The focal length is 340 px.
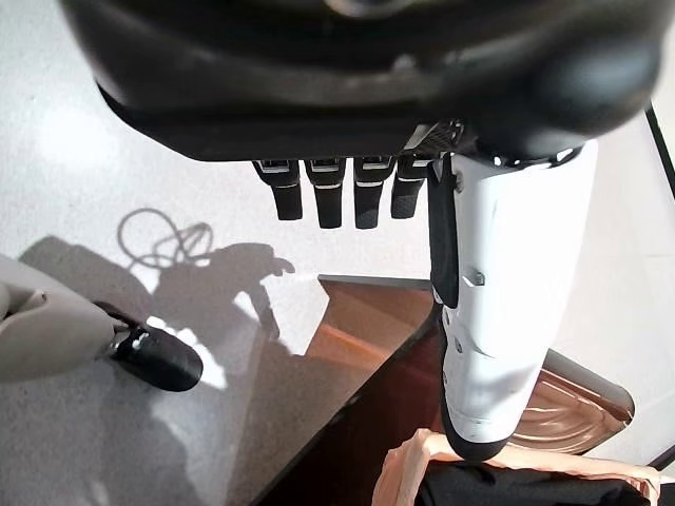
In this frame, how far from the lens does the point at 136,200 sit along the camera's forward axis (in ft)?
1.68

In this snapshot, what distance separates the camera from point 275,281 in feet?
1.89

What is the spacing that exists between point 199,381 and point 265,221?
26.8 cm

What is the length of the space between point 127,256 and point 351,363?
39.5 cm

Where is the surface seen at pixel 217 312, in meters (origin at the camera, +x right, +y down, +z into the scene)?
(-0.201, 0.100, 0.530)

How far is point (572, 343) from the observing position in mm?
904

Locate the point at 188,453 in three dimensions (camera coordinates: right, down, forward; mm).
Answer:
(-224, 292, 482)

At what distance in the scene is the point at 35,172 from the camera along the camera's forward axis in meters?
0.47

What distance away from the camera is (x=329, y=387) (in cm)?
57.9

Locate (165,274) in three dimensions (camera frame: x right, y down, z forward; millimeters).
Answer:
(-271, 39, 509)

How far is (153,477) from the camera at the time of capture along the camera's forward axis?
0.46 m

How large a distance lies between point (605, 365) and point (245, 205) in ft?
3.44

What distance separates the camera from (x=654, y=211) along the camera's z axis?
1.22m

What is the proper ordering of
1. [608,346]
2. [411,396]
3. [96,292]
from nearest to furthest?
[411,396]
[96,292]
[608,346]

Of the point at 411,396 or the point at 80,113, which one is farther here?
the point at 80,113

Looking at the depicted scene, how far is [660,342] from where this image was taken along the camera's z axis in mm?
1082

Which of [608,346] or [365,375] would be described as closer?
[365,375]

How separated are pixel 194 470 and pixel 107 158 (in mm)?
471

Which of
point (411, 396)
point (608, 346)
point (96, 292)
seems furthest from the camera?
point (608, 346)

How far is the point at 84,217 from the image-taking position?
0.48m

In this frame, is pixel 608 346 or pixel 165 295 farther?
pixel 608 346

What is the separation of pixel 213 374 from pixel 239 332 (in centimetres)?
7.0

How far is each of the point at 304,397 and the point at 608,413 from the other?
406 mm
